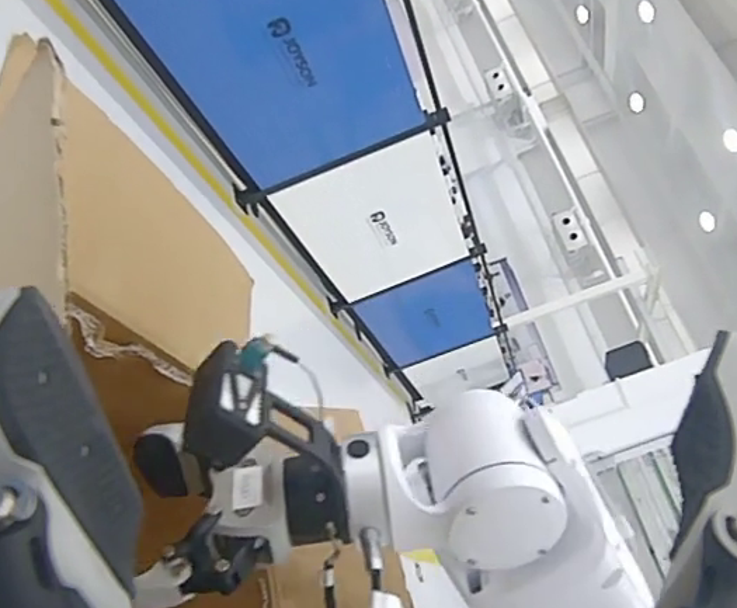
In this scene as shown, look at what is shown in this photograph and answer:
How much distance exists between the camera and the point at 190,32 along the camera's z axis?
2.586 meters

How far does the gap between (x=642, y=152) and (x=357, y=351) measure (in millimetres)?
3816

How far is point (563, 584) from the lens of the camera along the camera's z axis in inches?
16.37

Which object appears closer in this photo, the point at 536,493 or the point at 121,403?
the point at 536,493

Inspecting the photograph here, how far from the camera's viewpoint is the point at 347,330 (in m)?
4.812

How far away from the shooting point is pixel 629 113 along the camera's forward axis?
6.700 metres

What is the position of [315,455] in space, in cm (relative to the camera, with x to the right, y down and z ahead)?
(-3.0, 8.6, 38.2)

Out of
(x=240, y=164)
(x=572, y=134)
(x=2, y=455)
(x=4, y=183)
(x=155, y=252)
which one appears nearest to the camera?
(x=2, y=455)

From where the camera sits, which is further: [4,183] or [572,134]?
[572,134]

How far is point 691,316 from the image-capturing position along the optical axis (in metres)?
6.216

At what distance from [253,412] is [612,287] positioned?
21.452ft

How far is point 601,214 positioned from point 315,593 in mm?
6762

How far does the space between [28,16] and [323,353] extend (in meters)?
2.461

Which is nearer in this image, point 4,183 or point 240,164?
point 4,183

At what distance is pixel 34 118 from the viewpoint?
0.790 feet

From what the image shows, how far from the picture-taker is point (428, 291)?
181.03 inches

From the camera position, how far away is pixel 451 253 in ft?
14.091

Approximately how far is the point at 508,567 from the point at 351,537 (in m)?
0.100

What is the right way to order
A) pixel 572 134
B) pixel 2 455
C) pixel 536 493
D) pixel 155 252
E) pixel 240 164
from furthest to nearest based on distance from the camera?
pixel 572 134, pixel 240 164, pixel 155 252, pixel 536 493, pixel 2 455

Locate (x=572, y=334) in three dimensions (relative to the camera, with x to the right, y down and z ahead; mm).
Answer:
(1994, 302, 6513)

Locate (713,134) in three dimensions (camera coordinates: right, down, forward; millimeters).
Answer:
(2970, -1464, 5666)

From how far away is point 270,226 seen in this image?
3.702 m

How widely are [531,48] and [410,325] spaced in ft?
12.567
